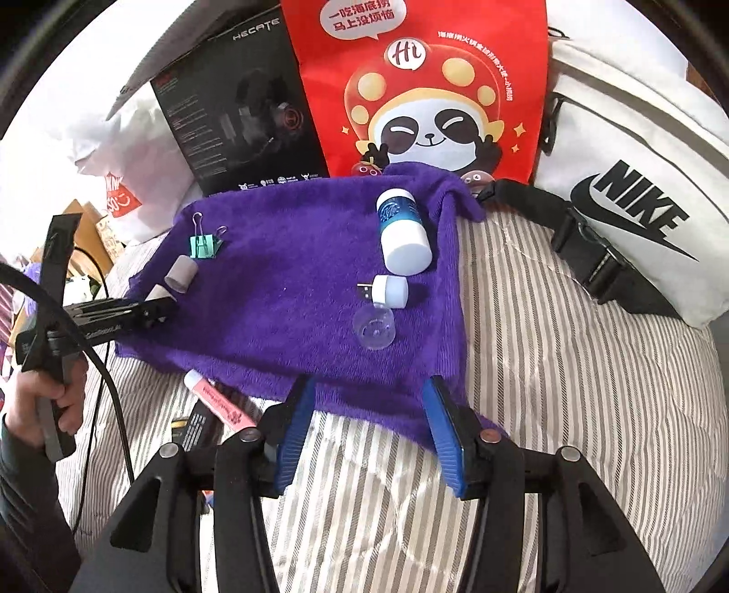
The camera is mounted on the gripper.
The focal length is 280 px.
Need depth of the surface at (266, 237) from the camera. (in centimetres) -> 27.7
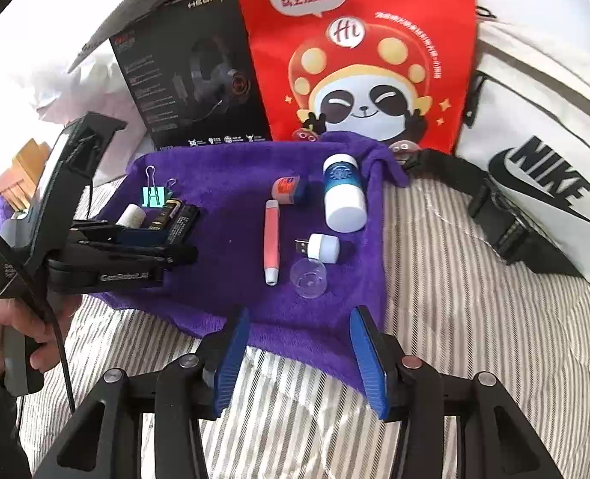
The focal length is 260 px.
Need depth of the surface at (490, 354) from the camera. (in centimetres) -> 14.9
